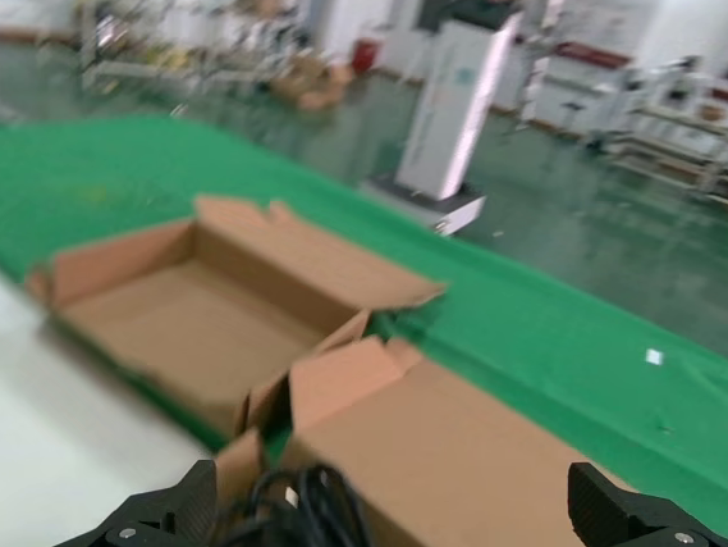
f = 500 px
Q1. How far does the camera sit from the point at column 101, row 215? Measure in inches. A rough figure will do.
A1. ~25 in

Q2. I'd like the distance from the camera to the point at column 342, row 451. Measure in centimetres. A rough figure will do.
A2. ~36 cm

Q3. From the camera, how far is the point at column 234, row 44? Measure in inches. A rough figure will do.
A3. ~195 in

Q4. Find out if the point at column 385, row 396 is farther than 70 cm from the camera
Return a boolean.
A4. false

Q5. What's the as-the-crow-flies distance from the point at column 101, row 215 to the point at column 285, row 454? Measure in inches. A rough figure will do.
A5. ~18 in

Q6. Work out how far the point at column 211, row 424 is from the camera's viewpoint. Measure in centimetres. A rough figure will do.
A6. ~37 cm

